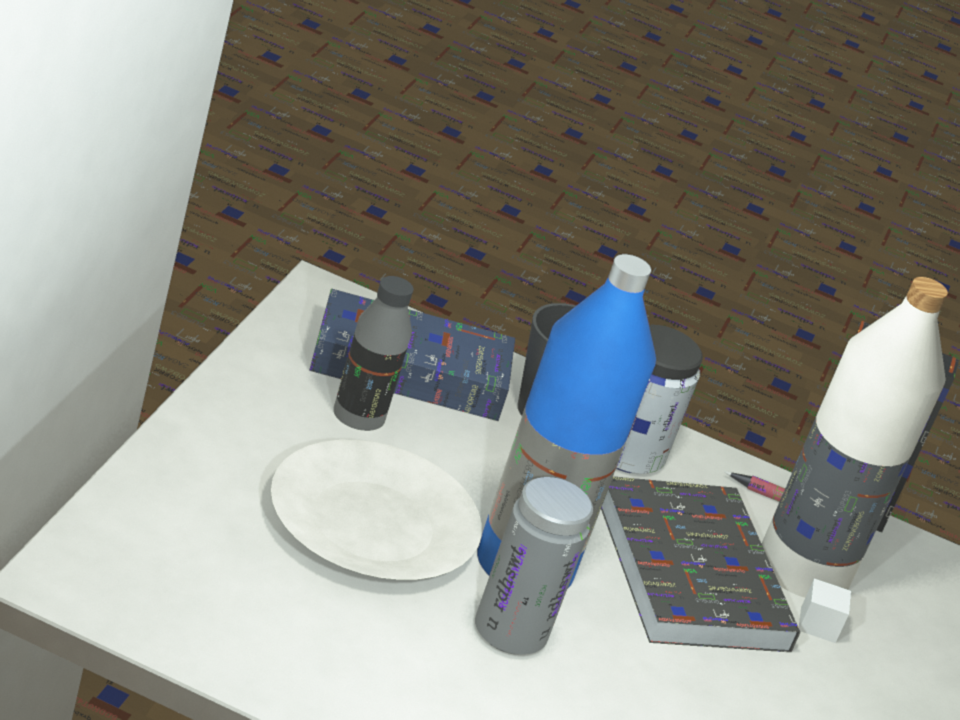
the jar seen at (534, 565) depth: 6ft
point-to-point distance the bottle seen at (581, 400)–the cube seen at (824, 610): 1ft
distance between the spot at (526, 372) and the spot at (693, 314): 7ft
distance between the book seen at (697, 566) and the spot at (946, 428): 8ft
